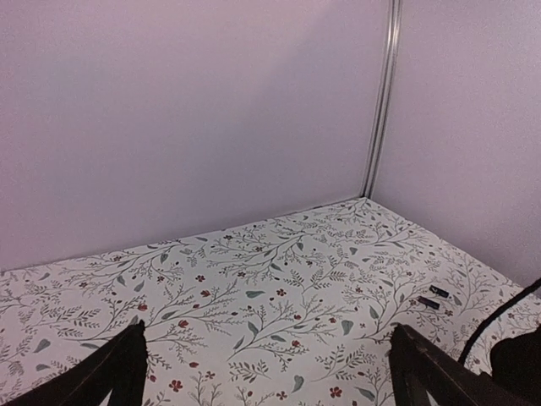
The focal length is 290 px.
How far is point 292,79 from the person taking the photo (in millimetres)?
616

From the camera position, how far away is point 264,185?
689mm

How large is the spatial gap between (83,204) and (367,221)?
0.67 meters

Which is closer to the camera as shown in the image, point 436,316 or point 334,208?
point 436,316

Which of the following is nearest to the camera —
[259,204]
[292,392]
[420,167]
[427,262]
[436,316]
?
[292,392]

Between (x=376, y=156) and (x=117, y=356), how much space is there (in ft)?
3.02

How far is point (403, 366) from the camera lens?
0.08 m

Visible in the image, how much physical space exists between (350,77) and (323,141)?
195 millimetres

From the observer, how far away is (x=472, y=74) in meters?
0.57

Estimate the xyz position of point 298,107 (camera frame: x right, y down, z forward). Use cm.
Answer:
(7.3, -21.6, 65.7)

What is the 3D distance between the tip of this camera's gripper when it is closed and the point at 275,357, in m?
0.30

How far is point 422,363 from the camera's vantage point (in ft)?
0.23

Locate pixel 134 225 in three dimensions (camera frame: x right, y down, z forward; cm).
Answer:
(-26.8, 5.3, 53.8)

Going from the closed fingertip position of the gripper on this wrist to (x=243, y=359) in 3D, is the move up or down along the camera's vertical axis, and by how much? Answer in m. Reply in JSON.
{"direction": "down", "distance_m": 0.160}

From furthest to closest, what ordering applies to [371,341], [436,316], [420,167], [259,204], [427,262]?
[420,167] → [259,204] → [427,262] → [436,316] → [371,341]

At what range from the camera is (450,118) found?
65.6cm

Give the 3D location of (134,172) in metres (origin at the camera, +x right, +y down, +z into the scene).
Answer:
(-0.249, -0.050, 0.500)

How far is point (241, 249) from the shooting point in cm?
57.8

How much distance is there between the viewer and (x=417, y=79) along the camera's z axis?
2.338 ft

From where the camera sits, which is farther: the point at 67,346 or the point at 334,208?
the point at 334,208

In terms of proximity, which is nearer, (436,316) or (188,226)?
(436,316)

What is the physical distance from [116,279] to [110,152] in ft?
0.74

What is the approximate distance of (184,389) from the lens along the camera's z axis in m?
0.29

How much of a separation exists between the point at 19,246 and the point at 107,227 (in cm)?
19.1

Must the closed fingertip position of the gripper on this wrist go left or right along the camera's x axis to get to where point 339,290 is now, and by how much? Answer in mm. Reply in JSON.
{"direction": "right", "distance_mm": 127}

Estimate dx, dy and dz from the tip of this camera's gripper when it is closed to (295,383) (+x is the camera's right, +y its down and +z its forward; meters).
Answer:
(0.034, 0.180, 0.217)

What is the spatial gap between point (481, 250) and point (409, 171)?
32.0 centimetres
